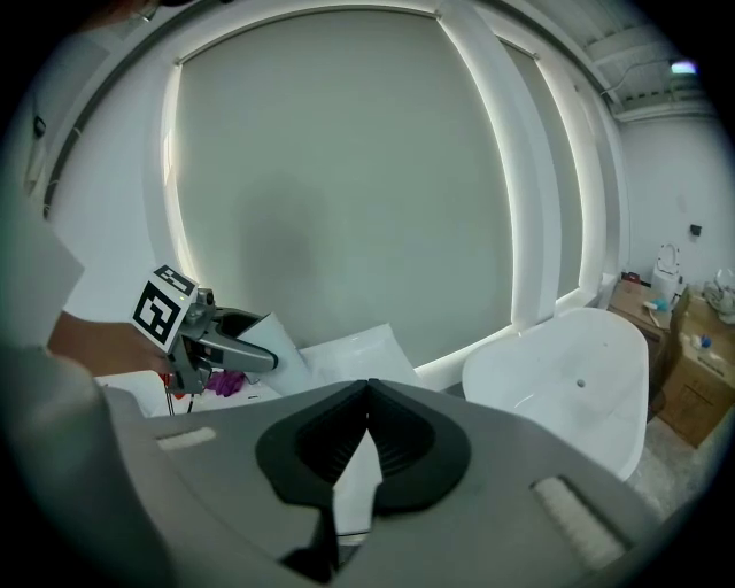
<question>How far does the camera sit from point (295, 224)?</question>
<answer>57.6 cm.</answer>
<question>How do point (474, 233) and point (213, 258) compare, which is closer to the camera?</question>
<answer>Point (213, 258).</answer>
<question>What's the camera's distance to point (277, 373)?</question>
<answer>19.5 cm.</answer>
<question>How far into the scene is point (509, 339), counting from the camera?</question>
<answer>64.9 cm.</answer>
